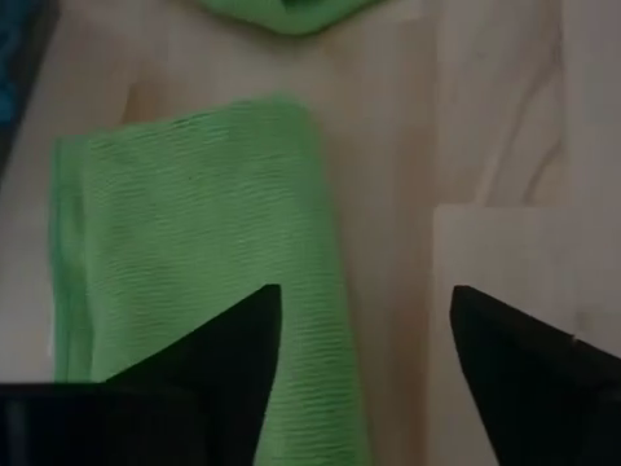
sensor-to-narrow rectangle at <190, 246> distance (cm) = 15.3
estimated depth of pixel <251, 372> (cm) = 7.9
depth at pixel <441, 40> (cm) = 16.6
